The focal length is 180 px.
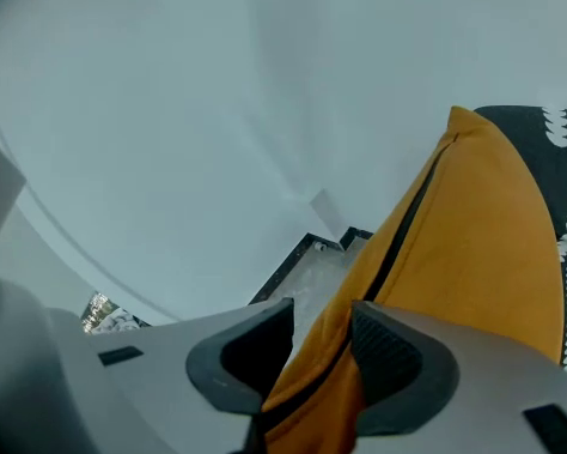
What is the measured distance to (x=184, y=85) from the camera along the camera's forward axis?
604 mm

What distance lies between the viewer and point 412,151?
1.194ft

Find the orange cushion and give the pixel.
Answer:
[485,240]

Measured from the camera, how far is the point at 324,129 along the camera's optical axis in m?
0.518

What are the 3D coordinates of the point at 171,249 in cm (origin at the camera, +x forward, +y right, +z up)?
(81.4, -52.6, -11.0)

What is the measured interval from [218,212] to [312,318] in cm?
71.9

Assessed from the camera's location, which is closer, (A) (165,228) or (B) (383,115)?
(B) (383,115)

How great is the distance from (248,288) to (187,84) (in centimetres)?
104.6

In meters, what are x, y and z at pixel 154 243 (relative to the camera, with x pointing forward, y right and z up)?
(0.769, -0.586, -0.082)

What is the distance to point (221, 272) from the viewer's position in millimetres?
954

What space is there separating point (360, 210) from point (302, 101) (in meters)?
0.511

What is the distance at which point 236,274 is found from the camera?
0.989 metres

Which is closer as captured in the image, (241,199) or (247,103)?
(247,103)

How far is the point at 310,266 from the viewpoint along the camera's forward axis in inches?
43.68

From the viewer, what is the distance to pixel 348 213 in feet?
2.793

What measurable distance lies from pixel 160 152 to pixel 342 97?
0.717m

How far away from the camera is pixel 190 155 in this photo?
0.722 metres

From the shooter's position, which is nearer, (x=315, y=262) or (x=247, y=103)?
(x=247, y=103)
